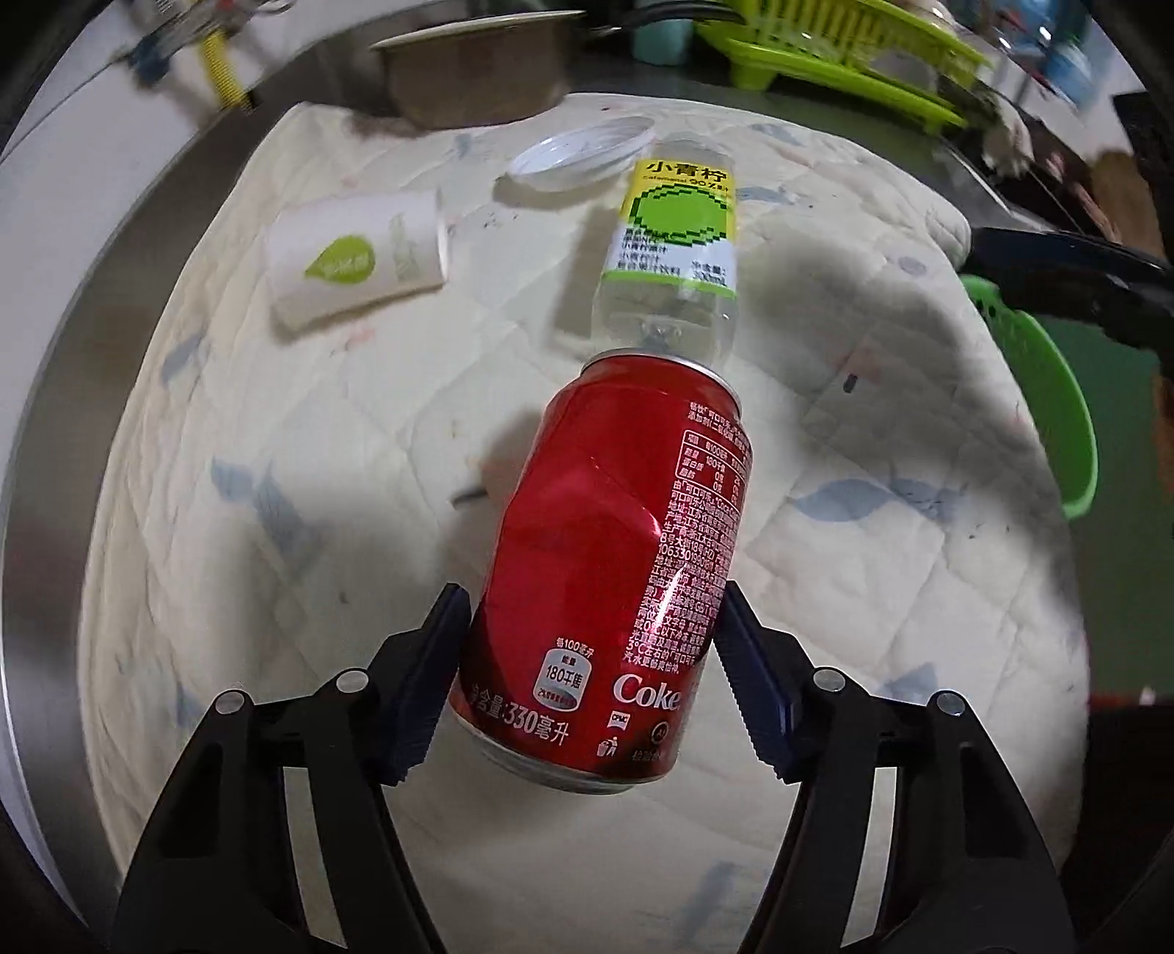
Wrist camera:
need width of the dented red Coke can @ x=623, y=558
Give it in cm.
Approx. 5.7 cm
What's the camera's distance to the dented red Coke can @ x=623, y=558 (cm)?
Approx. 9.6 cm
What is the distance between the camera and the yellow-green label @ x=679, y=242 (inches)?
Approx. 6.3 in
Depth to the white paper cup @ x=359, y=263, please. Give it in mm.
Approx. 169 mm
